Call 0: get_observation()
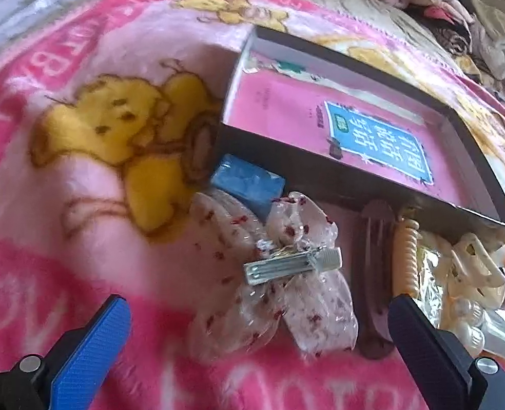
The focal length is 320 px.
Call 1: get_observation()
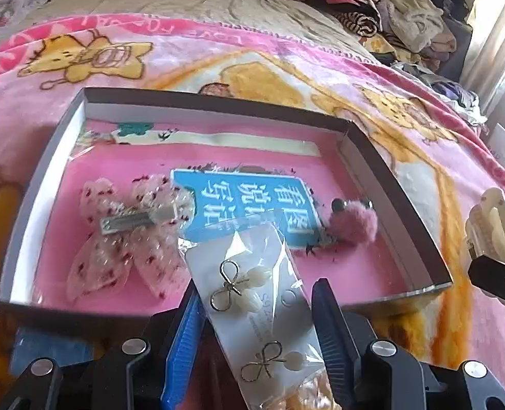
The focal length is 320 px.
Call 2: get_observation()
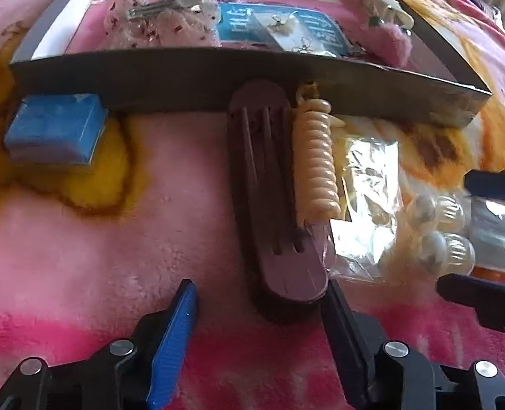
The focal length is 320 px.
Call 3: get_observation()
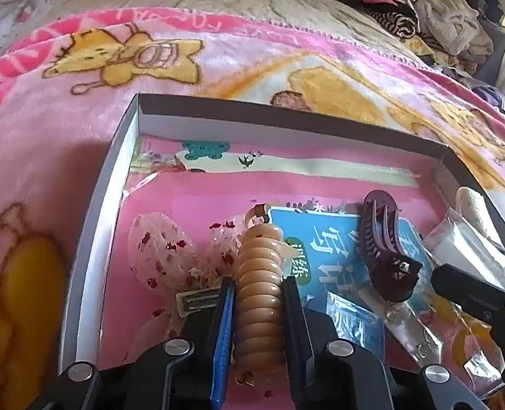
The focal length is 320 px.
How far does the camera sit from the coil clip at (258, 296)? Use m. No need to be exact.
0.11m
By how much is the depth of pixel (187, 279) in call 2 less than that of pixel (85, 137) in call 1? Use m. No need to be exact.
0.15m
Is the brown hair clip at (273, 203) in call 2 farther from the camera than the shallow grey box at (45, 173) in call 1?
No
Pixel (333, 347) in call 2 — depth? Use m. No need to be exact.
0.10m
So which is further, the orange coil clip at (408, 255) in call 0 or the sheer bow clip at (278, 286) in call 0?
The orange coil clip
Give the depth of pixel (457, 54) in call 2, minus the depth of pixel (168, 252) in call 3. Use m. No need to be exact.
0.06m
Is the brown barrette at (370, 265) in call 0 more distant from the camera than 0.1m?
Yes
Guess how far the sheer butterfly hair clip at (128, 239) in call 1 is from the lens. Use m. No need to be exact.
0.18m
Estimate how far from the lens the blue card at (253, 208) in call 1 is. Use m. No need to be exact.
0.26m
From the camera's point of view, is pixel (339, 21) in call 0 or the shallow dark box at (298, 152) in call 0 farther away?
Pixel (339, 21) in call 0
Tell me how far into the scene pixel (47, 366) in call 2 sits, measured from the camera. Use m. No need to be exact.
0.06m
